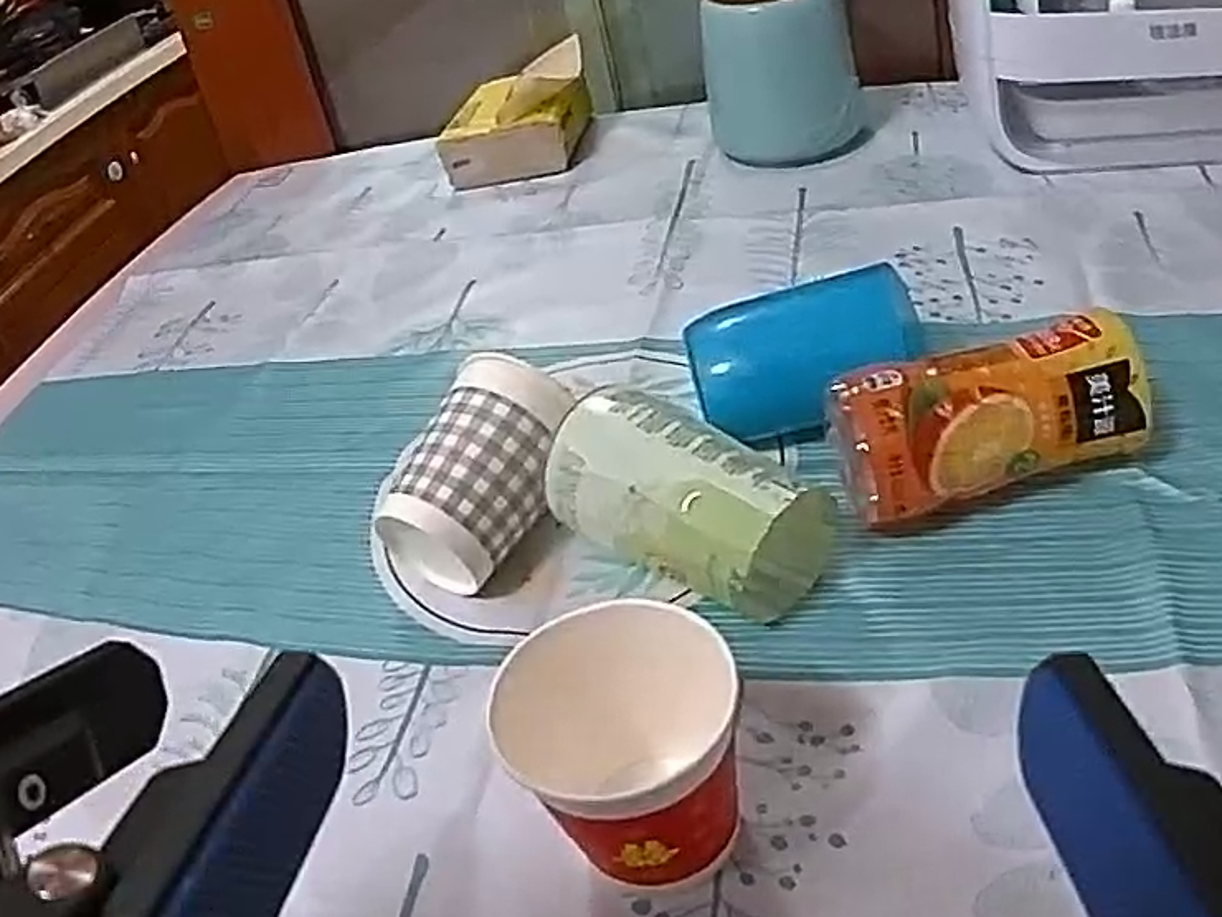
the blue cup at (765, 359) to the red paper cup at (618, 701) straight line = 19 centimeters
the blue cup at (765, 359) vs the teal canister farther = the teal canister
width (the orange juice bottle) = 6 centimeters
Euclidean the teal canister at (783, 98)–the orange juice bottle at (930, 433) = 38 centimeters
